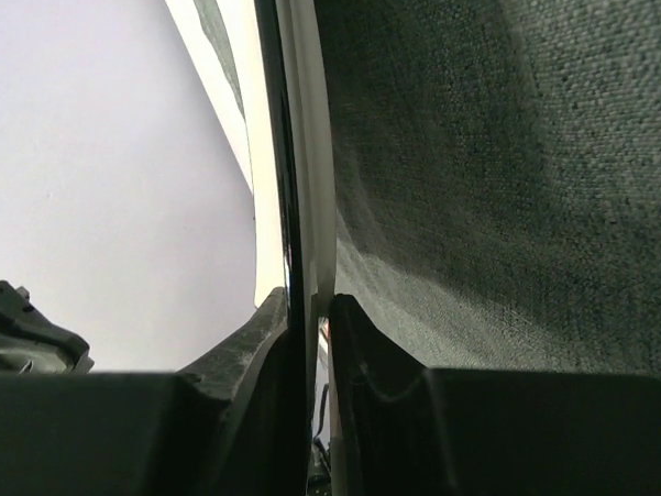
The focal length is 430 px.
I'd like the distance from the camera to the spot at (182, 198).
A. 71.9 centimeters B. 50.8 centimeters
A.
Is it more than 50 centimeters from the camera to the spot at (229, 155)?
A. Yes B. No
A.
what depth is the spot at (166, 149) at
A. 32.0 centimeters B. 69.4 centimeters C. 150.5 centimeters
B.
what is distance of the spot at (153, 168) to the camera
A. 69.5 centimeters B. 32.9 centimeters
A.
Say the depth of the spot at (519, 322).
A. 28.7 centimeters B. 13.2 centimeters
B.
